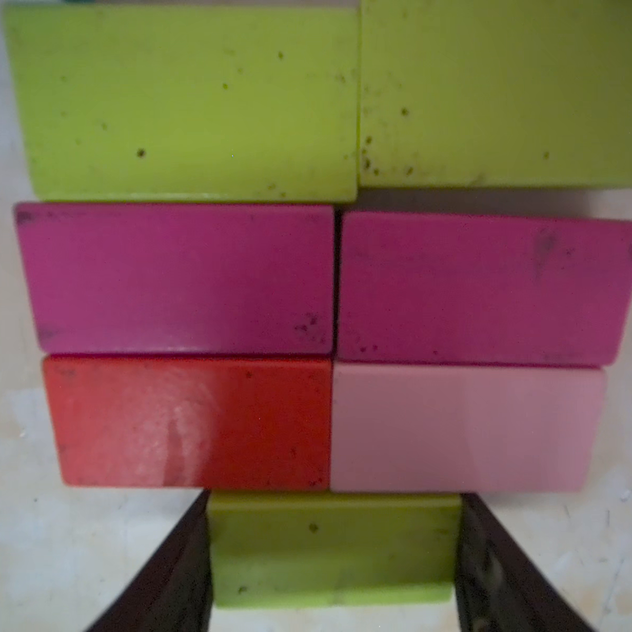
the red block located at (188, 421) length estimate:
6.0 centimetres
width (the pink block located at (462, 426)):
2.9 centimetres
width across the red block located at (188, 421):
2.9 centimetres
the pink block located at (462, 426) max extent:
6.0 centimetres
the pink block located at (462, 426) depth estimate:
7.9 centimetres
